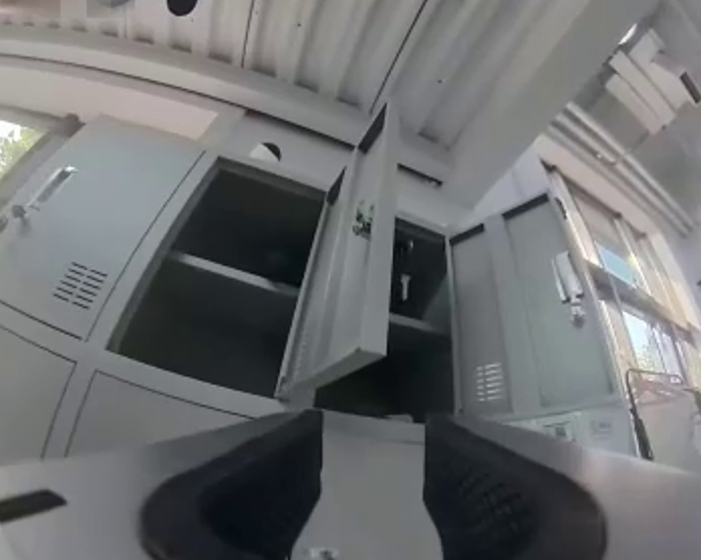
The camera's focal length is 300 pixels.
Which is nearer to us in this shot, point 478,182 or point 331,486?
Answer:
Point 331,486.
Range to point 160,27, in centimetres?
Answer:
About 116.7 cm.
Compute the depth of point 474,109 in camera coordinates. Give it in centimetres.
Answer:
About 140.4 cm.
